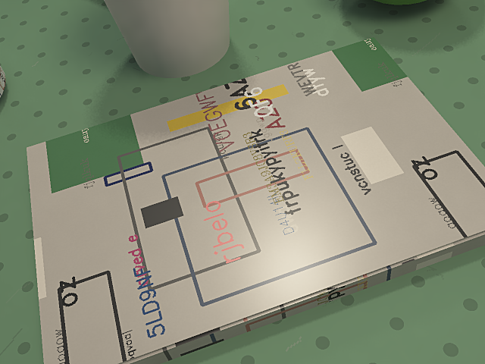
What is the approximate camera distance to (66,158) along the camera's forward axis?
0.265m

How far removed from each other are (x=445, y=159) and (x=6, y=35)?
0.928 feet

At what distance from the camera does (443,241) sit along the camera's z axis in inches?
8.18

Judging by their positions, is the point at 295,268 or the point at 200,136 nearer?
the point at 295,268

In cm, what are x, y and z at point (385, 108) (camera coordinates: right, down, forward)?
(6.6, -3.4, 25.7)

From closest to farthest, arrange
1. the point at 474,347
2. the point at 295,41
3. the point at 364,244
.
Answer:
the point at 474,347 < the point at 364,244 < the point at 295,41

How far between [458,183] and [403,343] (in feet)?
0.230

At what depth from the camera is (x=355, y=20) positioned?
319mm

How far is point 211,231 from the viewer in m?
0.225

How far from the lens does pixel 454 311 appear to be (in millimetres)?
200

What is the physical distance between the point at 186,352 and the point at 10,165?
0.143 metres

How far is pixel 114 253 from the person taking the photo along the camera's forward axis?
225 mm

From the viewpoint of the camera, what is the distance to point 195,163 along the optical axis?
0.823 ft

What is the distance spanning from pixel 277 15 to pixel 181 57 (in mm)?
73

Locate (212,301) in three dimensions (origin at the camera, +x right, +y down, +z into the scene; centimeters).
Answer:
(-1.1, 4.4, 20.5)

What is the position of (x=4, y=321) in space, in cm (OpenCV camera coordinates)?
(-9.6, 5.6, 22.3)

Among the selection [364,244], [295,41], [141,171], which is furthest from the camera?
[295,41]

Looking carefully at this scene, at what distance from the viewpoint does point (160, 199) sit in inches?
9.46

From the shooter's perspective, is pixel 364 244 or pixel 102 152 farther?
pixel 102 152

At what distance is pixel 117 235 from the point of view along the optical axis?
23.1 centimetres

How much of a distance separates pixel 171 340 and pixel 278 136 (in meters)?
0.105

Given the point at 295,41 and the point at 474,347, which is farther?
the point at 295,41

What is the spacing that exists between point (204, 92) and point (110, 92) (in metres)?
0.060
